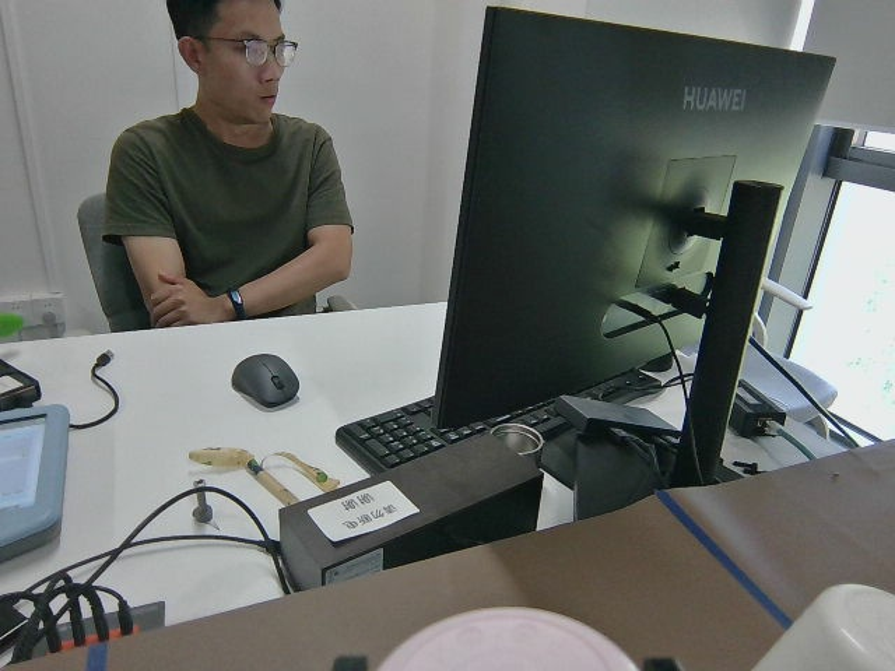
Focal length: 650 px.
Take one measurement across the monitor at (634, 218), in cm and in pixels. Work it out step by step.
Physical size ≈ 31.2 cm
Edges: (614, 375), (660, 31)
Size in the image = sqrt((660 - 614)^2 + (375 - 31)^2) = 347 px
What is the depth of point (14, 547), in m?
0.541
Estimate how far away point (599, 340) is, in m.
0.605
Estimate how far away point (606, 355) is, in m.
0.623
